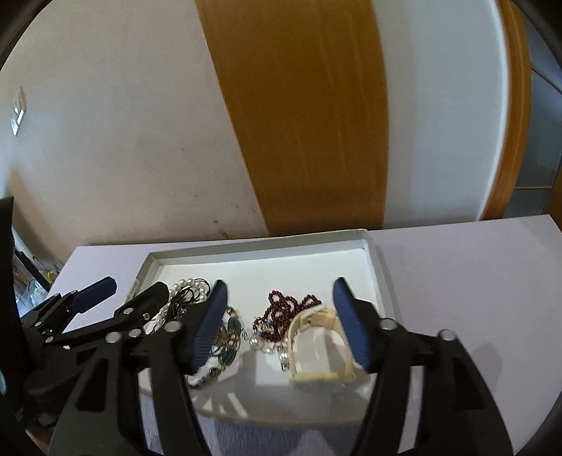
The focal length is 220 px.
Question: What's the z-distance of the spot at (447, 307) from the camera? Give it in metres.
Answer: 0.162 m.

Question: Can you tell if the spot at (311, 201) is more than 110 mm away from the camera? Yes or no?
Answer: Yes.

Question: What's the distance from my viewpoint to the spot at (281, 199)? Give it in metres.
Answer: 0.270 m.

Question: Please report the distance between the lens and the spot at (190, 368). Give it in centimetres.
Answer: 6.0 cm.

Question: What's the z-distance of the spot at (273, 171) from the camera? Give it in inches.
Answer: 9.6 in.

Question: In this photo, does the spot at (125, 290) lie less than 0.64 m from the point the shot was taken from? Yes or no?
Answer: Yes.

